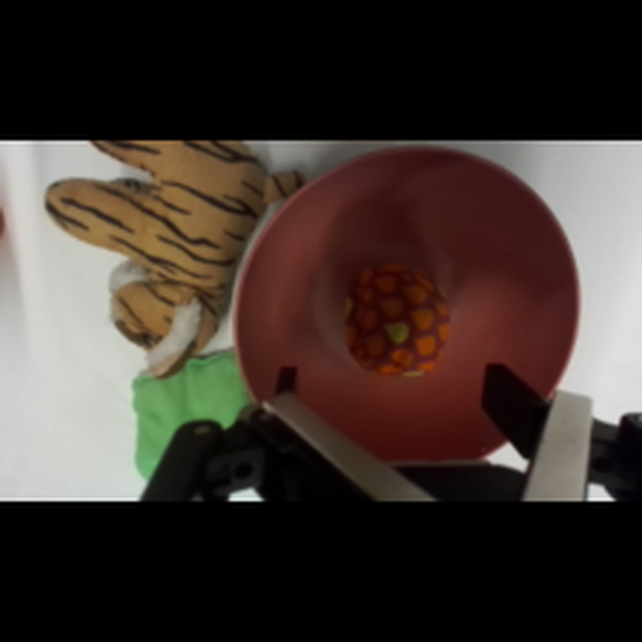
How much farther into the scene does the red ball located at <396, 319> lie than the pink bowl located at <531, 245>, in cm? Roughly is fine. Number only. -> 4
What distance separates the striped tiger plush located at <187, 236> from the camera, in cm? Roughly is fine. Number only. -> 16
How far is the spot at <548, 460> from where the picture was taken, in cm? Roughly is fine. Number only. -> 8
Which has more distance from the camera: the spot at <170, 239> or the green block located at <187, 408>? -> green block located at <187, 408>
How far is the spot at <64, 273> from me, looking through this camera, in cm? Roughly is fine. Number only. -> 22
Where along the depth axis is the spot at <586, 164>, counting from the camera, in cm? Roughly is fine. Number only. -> 21
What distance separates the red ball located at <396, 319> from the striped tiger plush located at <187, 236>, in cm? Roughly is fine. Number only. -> 13
